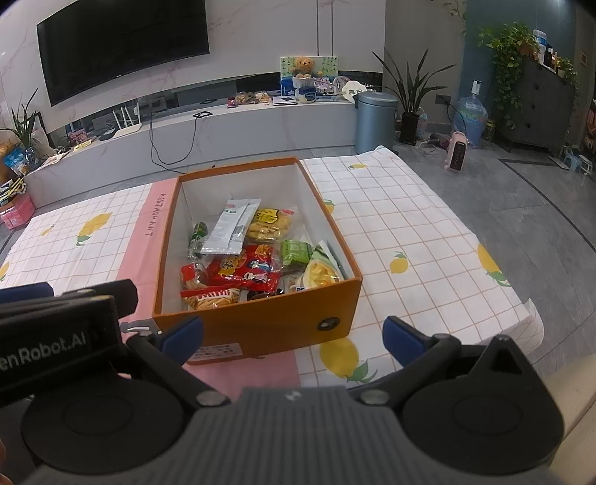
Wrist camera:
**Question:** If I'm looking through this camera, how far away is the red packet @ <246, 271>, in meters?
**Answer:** 0.393 meters

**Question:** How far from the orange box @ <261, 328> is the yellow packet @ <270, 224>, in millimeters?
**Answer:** 195 millimeters

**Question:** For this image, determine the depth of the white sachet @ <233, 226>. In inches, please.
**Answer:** 16.6 inches

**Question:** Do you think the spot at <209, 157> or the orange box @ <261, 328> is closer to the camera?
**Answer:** The orange box @ <261, 328>

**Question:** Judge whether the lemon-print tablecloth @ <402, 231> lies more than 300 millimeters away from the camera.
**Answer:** Yes

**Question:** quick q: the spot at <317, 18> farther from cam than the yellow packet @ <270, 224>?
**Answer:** Yes

